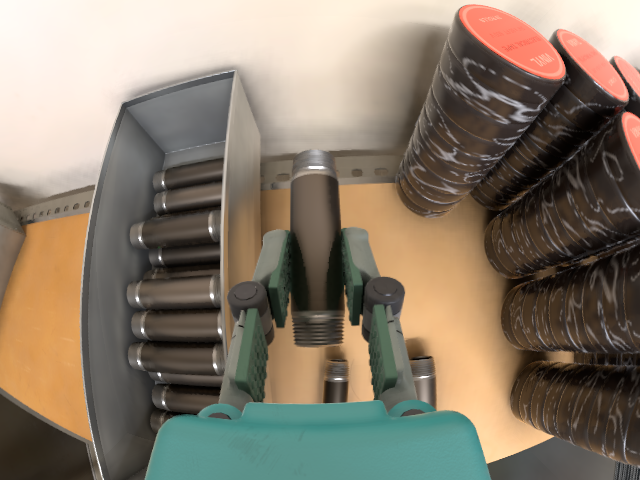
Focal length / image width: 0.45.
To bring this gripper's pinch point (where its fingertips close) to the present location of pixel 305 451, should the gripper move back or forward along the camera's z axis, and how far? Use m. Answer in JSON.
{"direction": "back", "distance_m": 0.093}

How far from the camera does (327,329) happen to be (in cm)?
12.4

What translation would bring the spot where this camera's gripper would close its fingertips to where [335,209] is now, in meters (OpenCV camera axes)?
(0.009, -0.028, 0.007)

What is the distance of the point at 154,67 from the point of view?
0.621ft

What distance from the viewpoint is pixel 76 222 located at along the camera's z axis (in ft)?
0.935

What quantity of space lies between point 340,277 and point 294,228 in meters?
0.033

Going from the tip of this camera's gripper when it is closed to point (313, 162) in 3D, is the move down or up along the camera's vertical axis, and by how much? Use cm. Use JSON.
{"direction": "up", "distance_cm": 5.3}

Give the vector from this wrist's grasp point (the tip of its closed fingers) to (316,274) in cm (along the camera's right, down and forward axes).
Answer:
(0.0, 0.3, -0.7)

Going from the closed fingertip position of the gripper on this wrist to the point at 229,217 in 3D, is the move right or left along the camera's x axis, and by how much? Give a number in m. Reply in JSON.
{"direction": "left", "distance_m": 0.057}

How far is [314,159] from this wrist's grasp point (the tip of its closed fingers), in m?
0.056

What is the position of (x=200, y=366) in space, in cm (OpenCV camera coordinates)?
(-8.9, 9.4, 18.5)

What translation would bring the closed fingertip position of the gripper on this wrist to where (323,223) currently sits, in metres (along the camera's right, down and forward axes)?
(0.003, -0.020, 0.001)

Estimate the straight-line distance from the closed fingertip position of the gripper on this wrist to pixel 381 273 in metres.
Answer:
0.131

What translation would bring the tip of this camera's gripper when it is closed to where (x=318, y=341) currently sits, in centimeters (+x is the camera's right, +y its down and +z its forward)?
(0.1, 3.3, -1.4)

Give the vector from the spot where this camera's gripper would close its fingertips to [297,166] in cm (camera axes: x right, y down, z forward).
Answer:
(-1.1, -5.2, 1.5)

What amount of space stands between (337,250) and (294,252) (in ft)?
0.068

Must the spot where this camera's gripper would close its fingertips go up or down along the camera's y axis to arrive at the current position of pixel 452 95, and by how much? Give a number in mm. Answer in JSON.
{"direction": "up", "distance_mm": 92}

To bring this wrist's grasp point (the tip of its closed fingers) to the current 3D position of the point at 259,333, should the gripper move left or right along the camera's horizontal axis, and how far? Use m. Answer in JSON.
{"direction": "left", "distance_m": 0.020}

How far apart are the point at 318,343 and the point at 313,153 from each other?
0.096 meters

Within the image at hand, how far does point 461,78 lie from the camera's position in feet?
0.386
